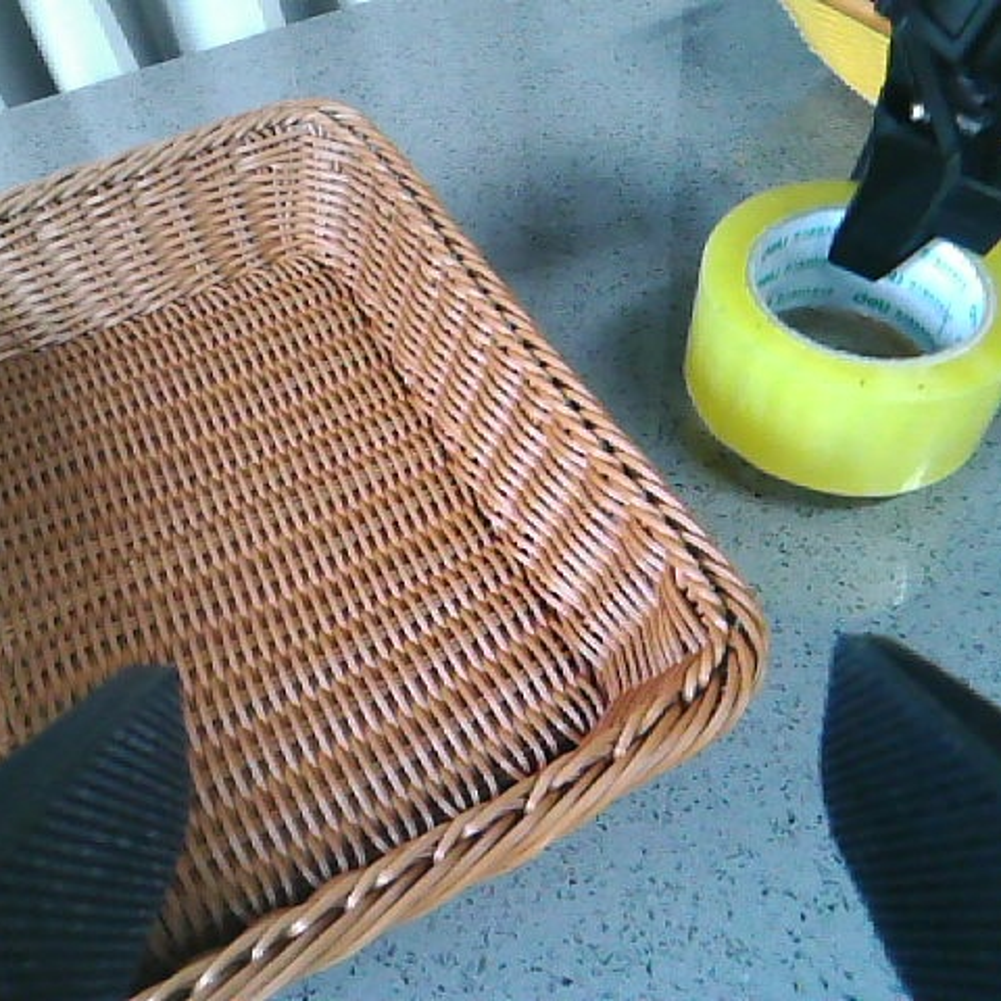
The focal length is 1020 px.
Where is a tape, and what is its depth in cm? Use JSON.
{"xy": [818, 416], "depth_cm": 33.6}
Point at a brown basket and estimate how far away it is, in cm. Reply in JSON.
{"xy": [211, 411], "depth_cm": 40.5}
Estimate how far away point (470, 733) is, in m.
0.306
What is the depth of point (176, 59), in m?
0.629
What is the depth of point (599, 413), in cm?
31.5
